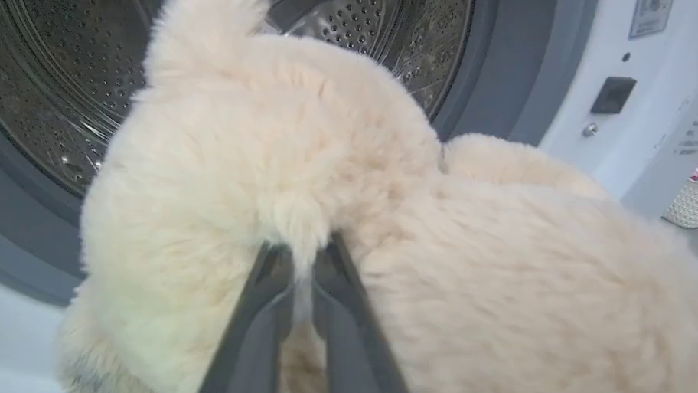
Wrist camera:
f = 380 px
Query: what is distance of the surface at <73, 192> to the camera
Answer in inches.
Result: 9.4 in
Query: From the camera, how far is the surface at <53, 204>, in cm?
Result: 21.5 cm
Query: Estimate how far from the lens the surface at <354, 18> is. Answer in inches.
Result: 21.1 in
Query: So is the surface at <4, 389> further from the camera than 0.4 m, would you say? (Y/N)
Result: N
